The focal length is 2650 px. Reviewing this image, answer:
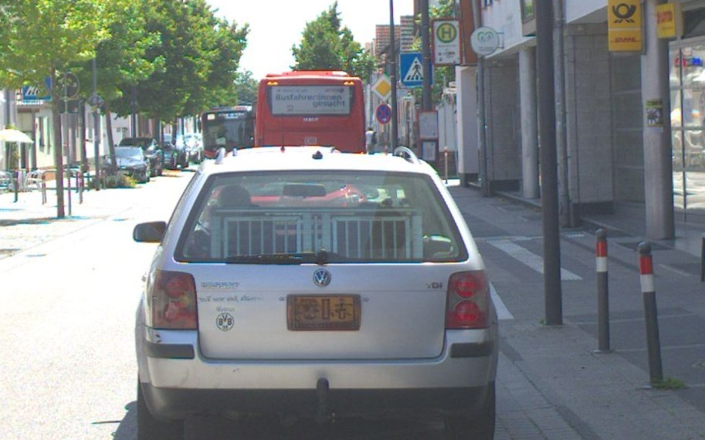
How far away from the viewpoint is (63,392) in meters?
16.0

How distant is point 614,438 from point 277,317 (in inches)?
88.0

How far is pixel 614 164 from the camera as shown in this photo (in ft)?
136

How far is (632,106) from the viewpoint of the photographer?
41384mm

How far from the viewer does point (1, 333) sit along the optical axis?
69.3 feet

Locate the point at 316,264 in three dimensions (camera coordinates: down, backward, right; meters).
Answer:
(0.20, -11.74, -0.16)

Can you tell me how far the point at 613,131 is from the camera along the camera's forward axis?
41.4 m

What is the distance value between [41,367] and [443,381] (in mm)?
6735

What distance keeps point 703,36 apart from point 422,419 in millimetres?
24746

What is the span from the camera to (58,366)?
58.8 feet

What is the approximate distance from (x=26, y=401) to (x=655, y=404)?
3.73 m

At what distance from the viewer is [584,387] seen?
15.8m

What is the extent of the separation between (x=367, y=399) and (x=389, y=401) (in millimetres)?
101

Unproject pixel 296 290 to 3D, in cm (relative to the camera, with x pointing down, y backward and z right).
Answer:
(31, -1167, -25)

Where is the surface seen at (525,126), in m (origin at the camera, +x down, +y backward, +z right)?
(-2.17, -61.41, 4.01)

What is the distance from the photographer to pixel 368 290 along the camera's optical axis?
11.7 metres

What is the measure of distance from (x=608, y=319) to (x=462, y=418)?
29.2 feet

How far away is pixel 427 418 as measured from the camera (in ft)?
39.4
